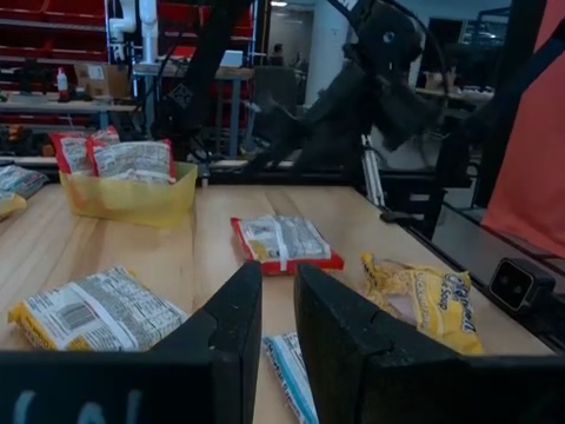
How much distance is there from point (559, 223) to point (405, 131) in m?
2.929

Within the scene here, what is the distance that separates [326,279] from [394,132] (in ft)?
1.511

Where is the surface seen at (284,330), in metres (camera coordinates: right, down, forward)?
(0.001, 0.115, 0.372)

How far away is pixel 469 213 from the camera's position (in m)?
3.599

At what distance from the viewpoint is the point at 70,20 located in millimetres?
3370

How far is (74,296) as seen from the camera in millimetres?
320

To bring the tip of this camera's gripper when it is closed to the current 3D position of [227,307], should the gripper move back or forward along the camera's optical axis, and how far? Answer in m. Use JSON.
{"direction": "back", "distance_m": 0.036}

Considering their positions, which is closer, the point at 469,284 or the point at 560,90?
the point at 469,284

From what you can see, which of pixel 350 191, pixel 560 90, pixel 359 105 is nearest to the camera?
pixel 359 105

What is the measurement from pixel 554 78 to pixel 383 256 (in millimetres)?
2946

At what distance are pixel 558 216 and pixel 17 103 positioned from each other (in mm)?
3787

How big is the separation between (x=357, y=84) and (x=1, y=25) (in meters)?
4.161

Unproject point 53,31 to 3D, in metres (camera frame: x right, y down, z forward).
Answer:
(-2.150, -1.701, 3.388)

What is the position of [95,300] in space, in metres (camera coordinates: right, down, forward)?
(-0.164, 0.078, 0.319)

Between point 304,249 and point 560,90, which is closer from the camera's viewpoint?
point 304,249

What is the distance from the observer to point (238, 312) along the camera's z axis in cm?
7.2

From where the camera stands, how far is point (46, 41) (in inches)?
134.07

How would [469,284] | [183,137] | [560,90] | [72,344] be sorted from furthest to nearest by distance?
[560,90] → [183,137] → [469,284] → [72,344]

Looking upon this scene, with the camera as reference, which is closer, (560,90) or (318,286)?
(318,286)

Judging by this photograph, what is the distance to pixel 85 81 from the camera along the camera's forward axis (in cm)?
279.5

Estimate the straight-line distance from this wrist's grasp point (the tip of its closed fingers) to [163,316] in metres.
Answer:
0.247

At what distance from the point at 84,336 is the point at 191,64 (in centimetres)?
48.6

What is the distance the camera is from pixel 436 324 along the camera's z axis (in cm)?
35.4

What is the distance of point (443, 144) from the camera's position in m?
0.880

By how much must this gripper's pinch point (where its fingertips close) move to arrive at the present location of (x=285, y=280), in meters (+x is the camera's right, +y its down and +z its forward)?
(0.002, 0.062, 0.345)

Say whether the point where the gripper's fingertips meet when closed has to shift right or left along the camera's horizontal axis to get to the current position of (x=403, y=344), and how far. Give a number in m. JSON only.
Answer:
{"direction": "right", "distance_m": 0.019}

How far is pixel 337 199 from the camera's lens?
740 mm
